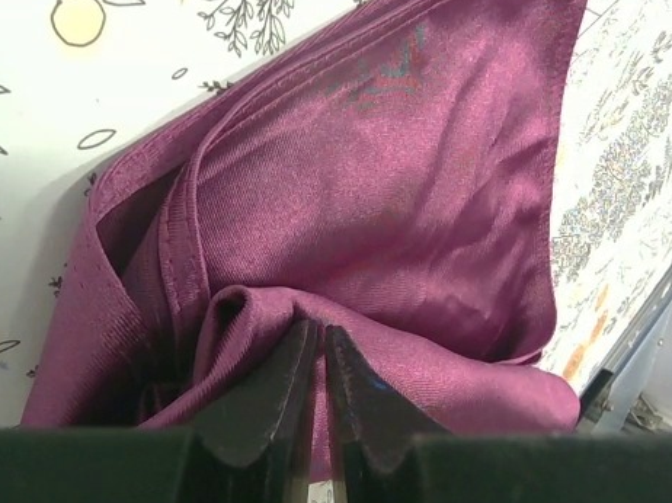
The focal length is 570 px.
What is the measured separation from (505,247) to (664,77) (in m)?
0.166

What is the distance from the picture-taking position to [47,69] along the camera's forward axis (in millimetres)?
87

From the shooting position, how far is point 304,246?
0.480 ft

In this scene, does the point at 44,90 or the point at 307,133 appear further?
the point at 307,133

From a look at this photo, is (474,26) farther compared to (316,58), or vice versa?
(474,26)

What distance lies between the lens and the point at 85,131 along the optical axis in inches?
3.75

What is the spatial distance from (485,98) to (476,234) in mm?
53

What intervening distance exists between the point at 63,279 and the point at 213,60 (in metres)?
0.049

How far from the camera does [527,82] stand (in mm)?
206

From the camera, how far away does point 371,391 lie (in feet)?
0.310

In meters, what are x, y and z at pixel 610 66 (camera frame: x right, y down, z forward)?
(0.122, -0.082, 0.256)

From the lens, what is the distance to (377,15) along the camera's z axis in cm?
13.7

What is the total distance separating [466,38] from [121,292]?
124 millimetres

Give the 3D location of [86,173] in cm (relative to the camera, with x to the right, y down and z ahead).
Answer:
(-4.3, -1.4, 9.8)

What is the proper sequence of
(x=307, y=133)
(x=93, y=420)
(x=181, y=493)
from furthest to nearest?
(x=307, y=133) → (x=93, y=420) → (x=181, y=493)

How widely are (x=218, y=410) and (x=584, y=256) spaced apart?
0.299 m

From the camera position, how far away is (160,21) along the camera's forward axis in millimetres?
98

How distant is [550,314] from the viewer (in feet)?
0.925

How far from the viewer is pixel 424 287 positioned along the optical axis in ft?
0.663

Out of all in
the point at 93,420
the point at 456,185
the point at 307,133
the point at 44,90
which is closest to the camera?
the point at 44,90

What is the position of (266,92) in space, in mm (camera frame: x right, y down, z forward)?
(-15, -34, 122)

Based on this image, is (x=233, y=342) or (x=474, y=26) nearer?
(x=233, y=342)

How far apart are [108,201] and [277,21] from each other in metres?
0.050
